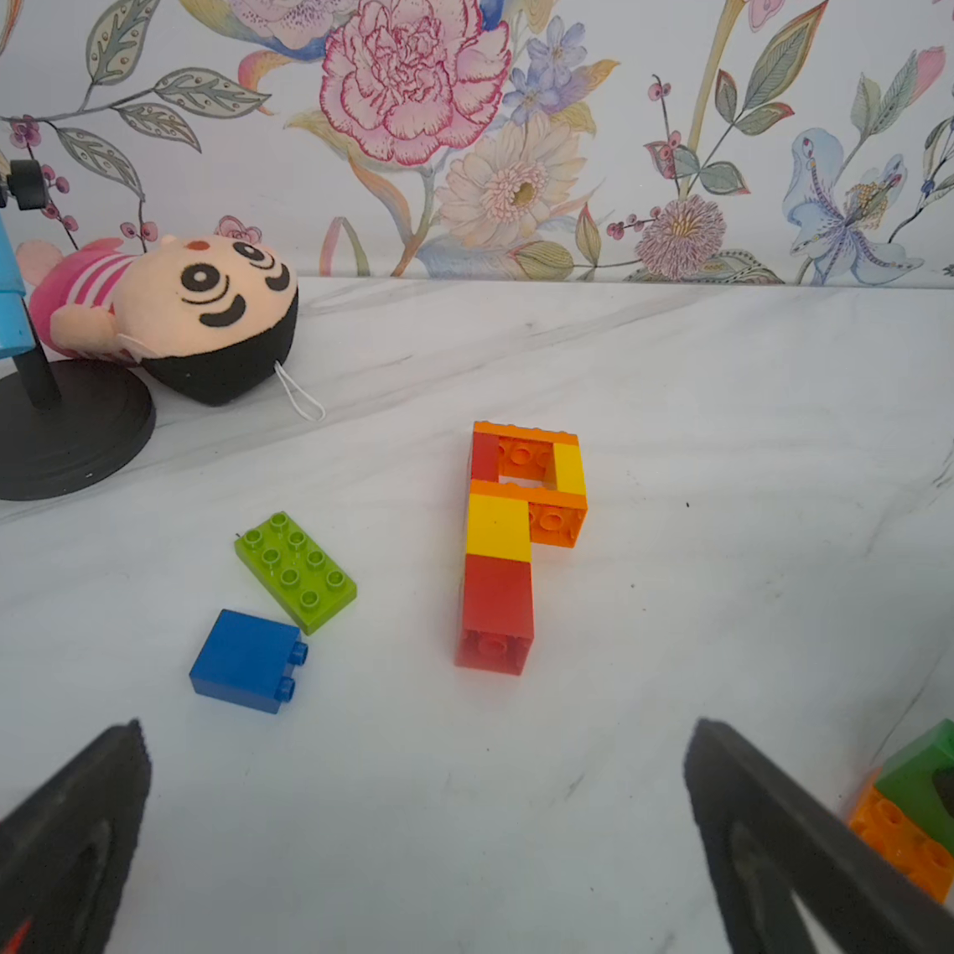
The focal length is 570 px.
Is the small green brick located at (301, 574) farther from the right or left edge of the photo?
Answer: Right
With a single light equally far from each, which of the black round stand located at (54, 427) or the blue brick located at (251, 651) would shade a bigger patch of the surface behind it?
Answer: The black round stand
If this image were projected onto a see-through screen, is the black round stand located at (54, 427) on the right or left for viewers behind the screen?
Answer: Right
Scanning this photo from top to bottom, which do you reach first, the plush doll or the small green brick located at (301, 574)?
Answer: The plush doll
